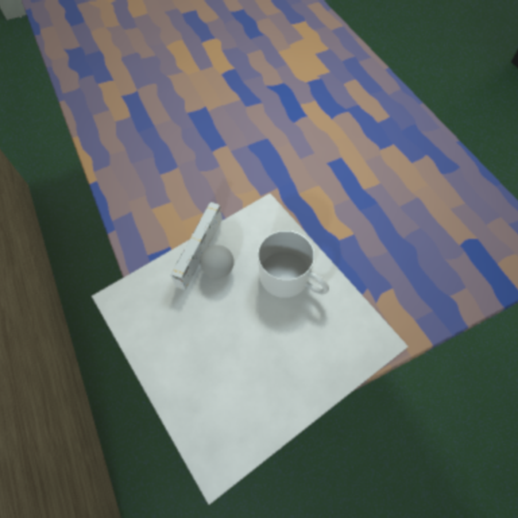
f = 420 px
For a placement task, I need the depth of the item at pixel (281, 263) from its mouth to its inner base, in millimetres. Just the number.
65
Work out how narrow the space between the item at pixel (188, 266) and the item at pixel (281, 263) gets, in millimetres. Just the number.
101
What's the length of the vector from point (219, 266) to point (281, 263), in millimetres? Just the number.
113
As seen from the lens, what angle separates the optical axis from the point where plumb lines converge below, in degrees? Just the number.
29
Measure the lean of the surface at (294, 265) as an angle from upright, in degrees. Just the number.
89
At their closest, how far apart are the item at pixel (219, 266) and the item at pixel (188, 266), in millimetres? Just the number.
7
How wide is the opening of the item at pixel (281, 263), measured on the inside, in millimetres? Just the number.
86
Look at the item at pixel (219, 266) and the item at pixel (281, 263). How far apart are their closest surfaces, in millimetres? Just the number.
42
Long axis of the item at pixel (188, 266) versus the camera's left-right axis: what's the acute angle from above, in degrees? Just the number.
69
